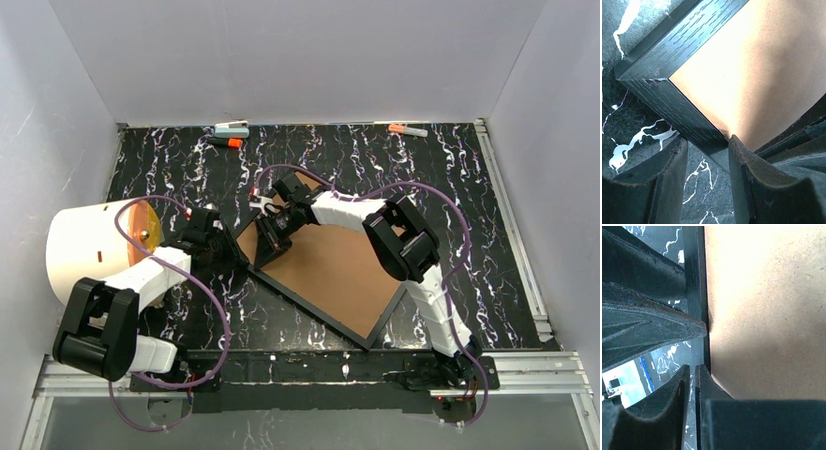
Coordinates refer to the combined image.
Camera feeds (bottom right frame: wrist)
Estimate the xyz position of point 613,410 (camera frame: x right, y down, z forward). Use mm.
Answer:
(-17, 12, 36)

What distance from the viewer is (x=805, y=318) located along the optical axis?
0.280ft

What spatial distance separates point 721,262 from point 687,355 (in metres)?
0.124

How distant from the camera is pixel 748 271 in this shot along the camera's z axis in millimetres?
102

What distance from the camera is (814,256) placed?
0.251 feet

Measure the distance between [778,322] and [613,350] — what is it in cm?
9.7

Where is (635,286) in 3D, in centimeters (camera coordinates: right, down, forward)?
(-5.2, -3.4, 14.5)

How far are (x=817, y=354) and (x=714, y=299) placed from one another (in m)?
0.066

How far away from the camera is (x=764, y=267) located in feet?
0.310

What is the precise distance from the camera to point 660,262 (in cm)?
13.4

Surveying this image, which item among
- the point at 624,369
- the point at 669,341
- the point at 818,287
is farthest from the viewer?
the point at 624,369

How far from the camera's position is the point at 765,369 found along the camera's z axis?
11.1cm

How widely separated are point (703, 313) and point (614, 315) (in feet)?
0.169

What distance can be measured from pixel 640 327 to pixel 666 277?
0.131 ft

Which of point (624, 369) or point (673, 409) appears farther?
point (624, 369)

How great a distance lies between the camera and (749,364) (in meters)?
0.119

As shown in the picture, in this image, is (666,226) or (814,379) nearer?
(814,379)

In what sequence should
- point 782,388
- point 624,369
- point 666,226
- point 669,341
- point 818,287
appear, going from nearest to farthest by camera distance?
point 818,287 → point 782,388 → point 669,341 → point 666,226 → point 624,369

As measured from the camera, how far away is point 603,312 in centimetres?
10.7

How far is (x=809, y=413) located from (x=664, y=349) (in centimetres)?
25.8

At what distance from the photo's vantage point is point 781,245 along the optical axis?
0.086 m

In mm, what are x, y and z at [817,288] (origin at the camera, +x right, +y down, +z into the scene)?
(36, -17, 79)

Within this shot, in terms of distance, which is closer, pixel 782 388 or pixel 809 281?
pixel 809 281
